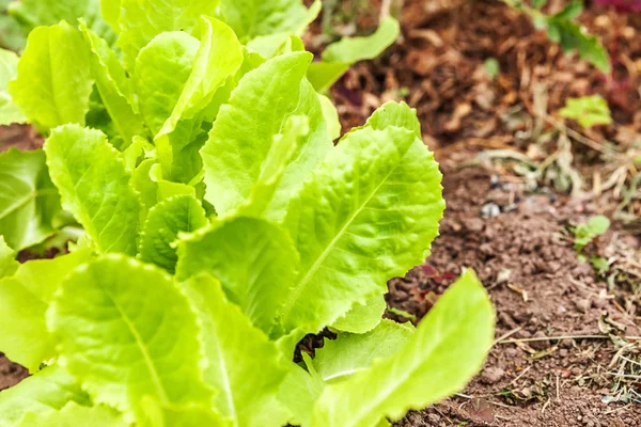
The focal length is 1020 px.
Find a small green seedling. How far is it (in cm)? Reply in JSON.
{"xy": [589, 237], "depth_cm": 64.6}
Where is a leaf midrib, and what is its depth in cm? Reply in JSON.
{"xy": [334, 241], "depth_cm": 50.4}
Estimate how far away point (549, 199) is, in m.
0.711
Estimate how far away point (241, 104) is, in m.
0.503
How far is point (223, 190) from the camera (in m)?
0.505
